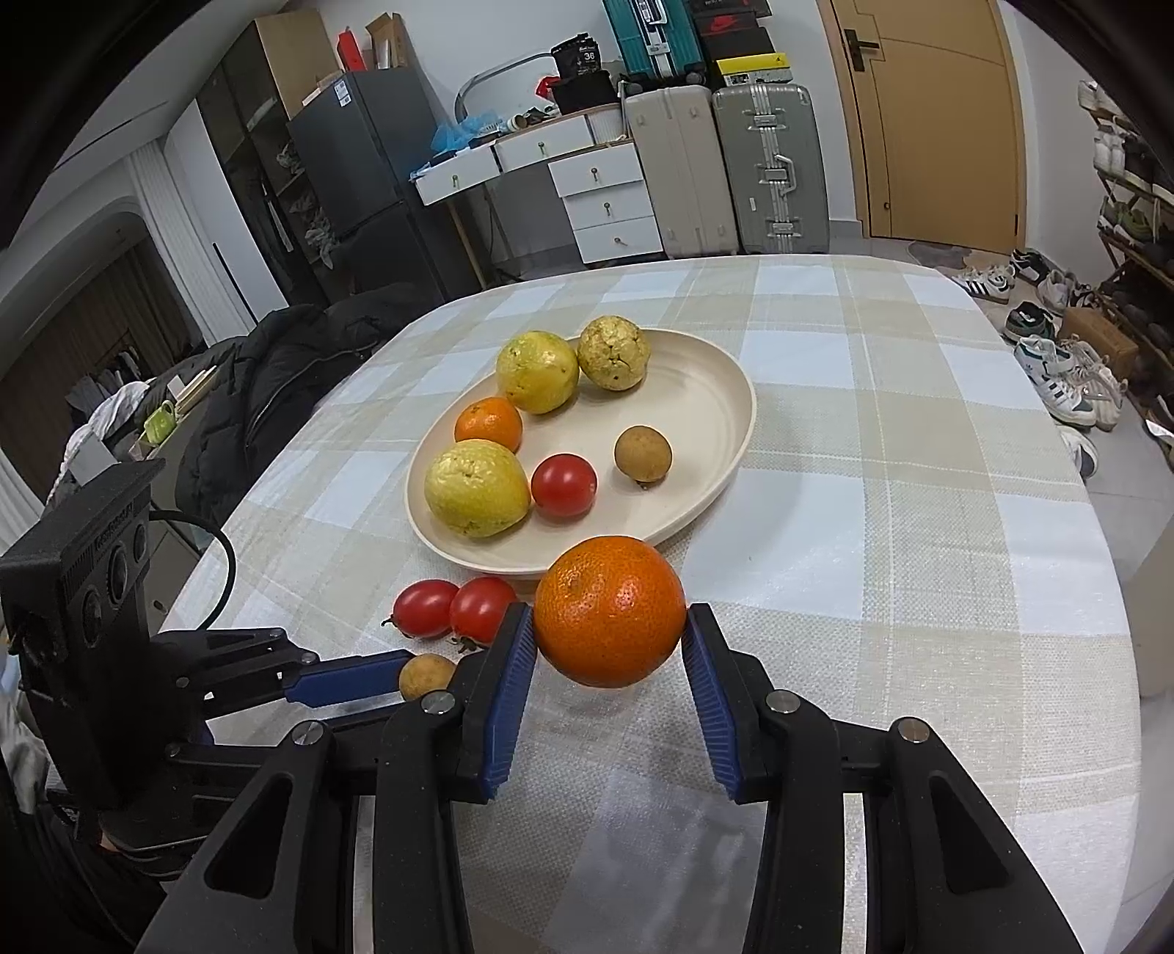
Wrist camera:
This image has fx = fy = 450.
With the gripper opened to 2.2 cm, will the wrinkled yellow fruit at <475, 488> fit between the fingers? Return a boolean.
false

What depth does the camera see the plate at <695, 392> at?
about 27.4 cm

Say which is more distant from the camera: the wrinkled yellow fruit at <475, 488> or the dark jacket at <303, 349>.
the dark jacket

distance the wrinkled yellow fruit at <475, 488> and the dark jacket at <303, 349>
about 80.6 cm

